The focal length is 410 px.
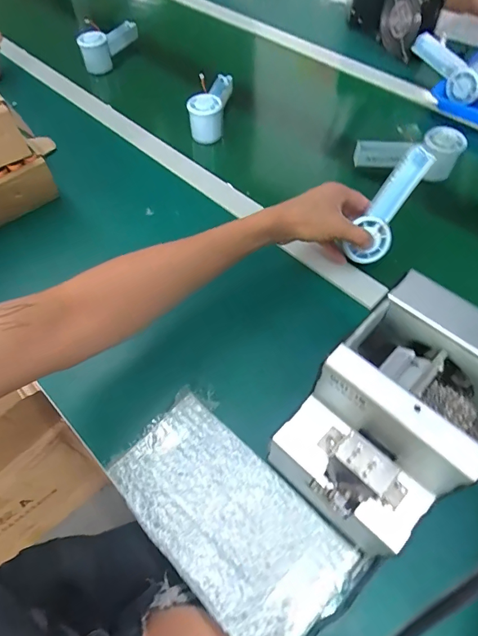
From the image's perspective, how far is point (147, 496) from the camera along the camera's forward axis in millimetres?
393

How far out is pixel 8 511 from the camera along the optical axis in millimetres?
827

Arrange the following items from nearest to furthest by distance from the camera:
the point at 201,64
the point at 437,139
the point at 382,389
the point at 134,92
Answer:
the point at 382,389
the point at 437,139
the point at 134,92
the point at 201,64

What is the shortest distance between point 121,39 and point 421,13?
0.572m

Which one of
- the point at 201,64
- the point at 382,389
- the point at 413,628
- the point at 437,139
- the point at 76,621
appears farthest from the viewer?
the point at 201,64

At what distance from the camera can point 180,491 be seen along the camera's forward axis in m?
0.393

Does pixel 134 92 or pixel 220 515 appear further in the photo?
pixel 134 92

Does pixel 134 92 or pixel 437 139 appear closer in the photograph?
pixel 437 139

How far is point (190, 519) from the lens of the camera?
1.244 feet

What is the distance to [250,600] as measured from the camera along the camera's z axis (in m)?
0.345

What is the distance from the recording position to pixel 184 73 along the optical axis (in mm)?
1140

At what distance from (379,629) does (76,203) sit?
0.652 meters

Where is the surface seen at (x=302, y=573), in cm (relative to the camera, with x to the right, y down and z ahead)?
(5.5, 22.6, 36.0)

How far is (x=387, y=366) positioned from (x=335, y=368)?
58mm

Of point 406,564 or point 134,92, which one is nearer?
point 406,564

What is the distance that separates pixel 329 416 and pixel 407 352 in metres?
0.084

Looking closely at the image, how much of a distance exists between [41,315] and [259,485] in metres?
0.257

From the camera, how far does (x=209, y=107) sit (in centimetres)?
64.8

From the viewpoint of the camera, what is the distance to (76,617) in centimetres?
44.4

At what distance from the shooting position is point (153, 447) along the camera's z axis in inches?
16.37

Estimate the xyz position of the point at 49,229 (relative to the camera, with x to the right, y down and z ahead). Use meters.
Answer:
(-0.297, -0.138, 0.627)

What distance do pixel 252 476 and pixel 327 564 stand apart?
0.098m

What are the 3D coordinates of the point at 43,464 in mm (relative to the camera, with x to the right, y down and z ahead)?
(-390, 293, 792)
